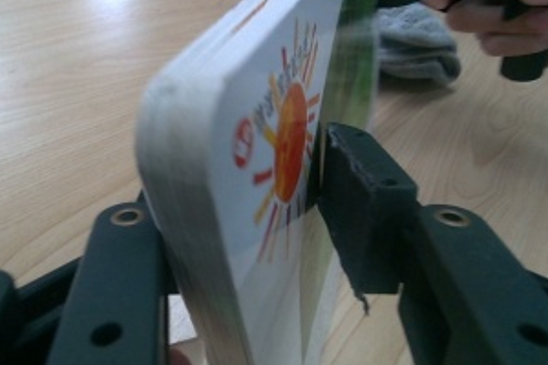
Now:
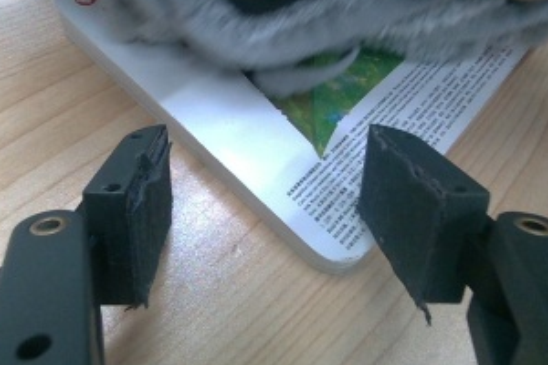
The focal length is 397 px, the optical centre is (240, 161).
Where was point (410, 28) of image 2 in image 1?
moved
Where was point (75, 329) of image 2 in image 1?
on the gripper
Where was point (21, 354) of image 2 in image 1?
on the gripper
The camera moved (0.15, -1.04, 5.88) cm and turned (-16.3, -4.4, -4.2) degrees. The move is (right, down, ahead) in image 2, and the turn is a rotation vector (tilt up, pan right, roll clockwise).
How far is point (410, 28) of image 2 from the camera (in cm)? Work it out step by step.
Same point in image 1: it moved, so can't triangulate
Depth by eye: about 10.6 cm
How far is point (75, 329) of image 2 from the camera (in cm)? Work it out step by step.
Same point in image 1: it moves with the camera, so can't triangulate
Depth by eye: about 4.5 cm
